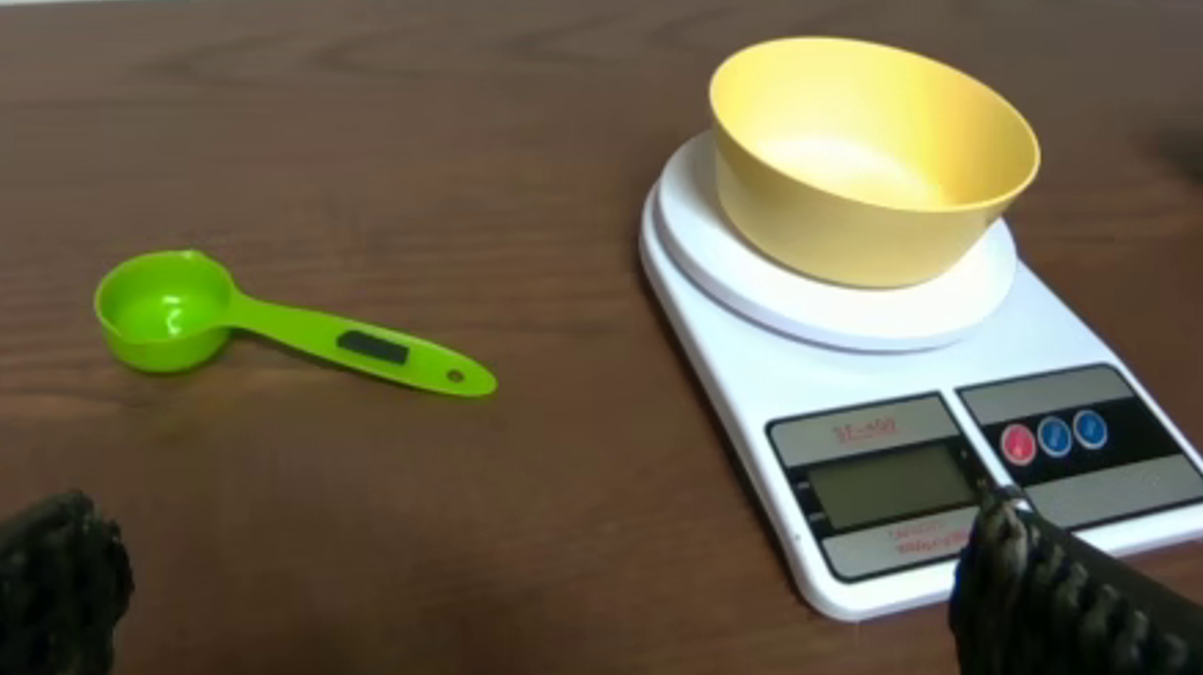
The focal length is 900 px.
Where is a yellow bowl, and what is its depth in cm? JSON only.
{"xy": [876, 161], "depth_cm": 37.8}
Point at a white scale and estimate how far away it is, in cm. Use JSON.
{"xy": [907, 395], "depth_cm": 30.3}
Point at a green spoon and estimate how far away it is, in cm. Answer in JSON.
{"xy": [172, 307], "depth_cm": 32.6}
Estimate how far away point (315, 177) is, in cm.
41.8
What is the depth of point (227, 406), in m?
0.307
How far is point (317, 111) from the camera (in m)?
0.467
